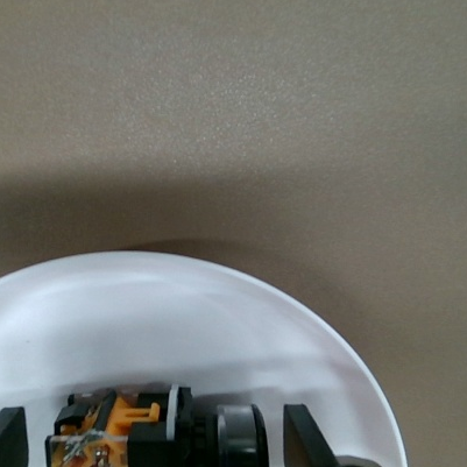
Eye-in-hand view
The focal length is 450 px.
which way does the pale pink plate located at (135, 319) move in the image to get to the orange switch located at (147, 458), up or down? down
Would the orange switch located at (147, 458) need to be nudged right or left to be horizontally centred in the image? right
